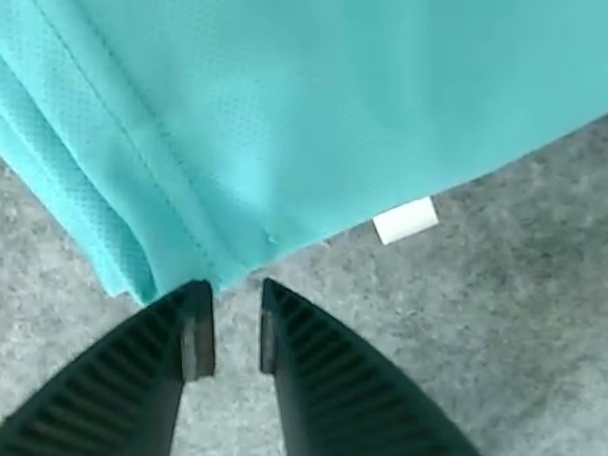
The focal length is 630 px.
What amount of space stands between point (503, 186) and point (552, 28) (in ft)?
0.118

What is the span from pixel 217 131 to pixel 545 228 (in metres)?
0.083

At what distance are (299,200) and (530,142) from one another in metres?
0.052

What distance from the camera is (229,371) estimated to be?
16.2 centimetres

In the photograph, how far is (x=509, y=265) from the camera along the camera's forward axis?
0.163m

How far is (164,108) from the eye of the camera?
0.422 ft

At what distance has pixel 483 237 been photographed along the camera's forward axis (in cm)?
15.7

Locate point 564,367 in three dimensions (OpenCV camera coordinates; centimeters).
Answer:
(7.2, 3.8, 18.6)

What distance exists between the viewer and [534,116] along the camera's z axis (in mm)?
140

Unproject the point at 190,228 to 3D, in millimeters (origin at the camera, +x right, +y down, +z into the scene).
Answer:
(-26, 0, 141)

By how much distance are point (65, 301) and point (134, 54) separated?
2.42 inches

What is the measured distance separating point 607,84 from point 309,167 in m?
0.065

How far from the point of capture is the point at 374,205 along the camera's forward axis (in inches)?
5.73

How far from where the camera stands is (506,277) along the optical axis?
16.5 centimetres

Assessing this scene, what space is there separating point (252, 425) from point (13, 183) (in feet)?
0.297

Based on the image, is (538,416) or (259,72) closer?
(259,72)

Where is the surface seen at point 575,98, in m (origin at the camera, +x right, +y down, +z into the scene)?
(0.057, -0.028, 0.139)

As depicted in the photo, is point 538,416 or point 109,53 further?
point 538,416

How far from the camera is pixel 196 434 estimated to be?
0.559 feet

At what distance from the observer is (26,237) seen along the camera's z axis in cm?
13.4
